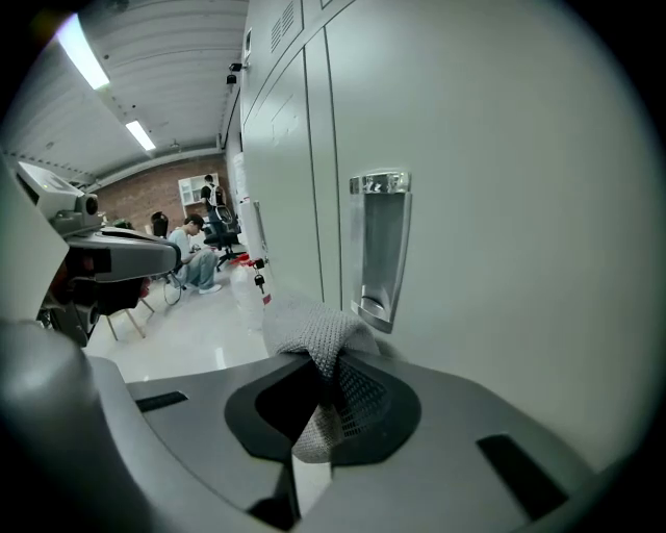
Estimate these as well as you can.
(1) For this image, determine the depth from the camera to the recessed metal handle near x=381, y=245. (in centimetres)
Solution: 9.6 centimetres
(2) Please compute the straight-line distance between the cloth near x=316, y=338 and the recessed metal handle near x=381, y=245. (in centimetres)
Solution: 7.2 centimetres
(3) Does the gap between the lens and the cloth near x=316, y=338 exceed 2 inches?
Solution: Yes
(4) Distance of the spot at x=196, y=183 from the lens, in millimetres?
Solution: 3465 millimetres
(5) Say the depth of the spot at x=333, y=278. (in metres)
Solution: 0.151 metres
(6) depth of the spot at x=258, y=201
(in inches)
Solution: 11.0 inches
